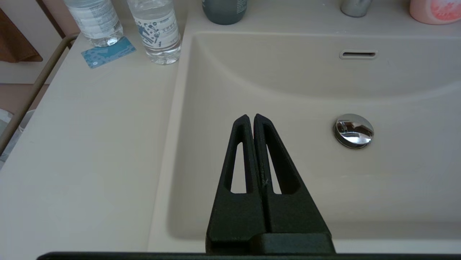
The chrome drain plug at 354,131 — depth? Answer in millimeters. Approx. 417 mm.
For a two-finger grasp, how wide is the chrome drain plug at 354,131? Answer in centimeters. Approx. 6.9 cm.
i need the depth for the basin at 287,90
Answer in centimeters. Approx. 45.9 cm.
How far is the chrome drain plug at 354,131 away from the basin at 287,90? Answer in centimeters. Approx. 14.3 cm.
